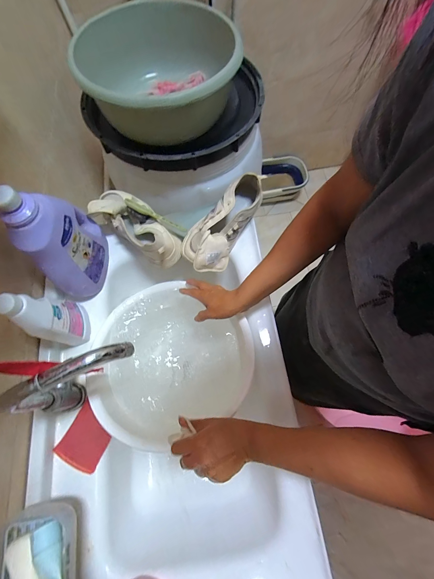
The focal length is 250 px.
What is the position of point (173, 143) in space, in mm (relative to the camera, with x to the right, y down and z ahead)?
(-116, -390, 677)

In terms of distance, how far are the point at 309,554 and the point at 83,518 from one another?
40.3 centimetres

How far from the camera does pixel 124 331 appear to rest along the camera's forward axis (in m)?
0.584

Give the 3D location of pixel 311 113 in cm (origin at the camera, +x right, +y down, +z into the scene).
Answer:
(53.6, -100.1, 144.3)

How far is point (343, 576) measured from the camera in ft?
1.645

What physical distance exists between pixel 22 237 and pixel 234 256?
42.6 centimetres

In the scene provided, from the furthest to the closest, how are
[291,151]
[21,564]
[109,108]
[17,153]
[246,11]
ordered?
1. [291,151]
2. [246,11]
3. [109,108]
4. [17,153]
5. [21,564]

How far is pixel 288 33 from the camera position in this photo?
104.4cm

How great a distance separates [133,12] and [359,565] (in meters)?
1.402

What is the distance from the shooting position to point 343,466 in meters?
0.313

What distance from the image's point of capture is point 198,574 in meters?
0.433

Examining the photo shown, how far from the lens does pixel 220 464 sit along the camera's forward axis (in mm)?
368

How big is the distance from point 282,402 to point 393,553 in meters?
0.405

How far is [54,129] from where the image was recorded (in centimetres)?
71.3

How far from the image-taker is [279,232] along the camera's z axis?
1628 millimetres

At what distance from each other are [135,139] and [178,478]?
852 millimetres

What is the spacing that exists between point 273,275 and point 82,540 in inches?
22.55

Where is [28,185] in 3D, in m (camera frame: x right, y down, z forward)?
(-0.420, -0.232, 0.567)

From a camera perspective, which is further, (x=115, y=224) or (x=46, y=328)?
(x=115, y=224)

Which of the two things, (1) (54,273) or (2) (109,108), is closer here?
(1) (54,273)

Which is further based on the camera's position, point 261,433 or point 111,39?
point 111,39

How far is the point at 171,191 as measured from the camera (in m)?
0.768

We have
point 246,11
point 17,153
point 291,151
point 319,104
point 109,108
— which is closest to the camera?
point 17,153
